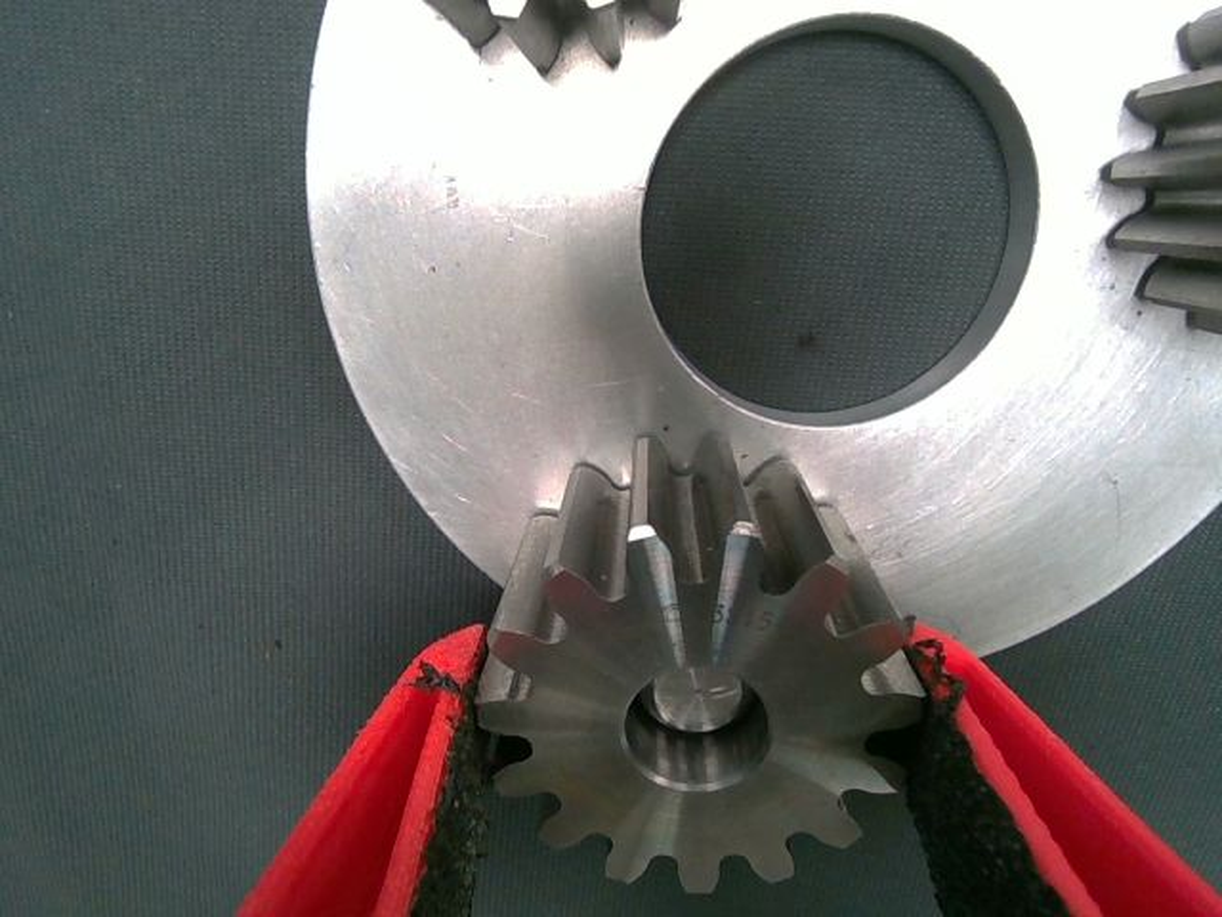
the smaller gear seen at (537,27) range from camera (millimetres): 78
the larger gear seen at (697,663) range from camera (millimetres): 77
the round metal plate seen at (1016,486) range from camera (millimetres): 102
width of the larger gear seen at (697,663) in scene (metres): 0.04
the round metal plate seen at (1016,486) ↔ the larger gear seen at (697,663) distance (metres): 0.06
